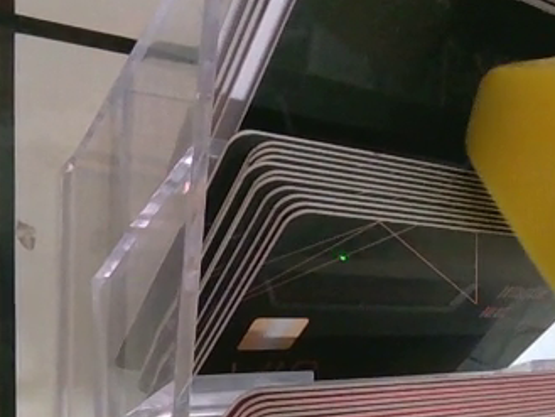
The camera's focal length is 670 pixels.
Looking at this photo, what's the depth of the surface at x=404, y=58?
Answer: 11 cm.
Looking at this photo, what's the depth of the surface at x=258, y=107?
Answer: 10 cm.
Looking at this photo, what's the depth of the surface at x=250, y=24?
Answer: 10 cm.
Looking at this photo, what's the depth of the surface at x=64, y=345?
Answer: 13 cm.
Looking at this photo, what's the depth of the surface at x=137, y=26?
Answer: 16 cm.
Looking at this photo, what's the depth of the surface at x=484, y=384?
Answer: 12 cm.
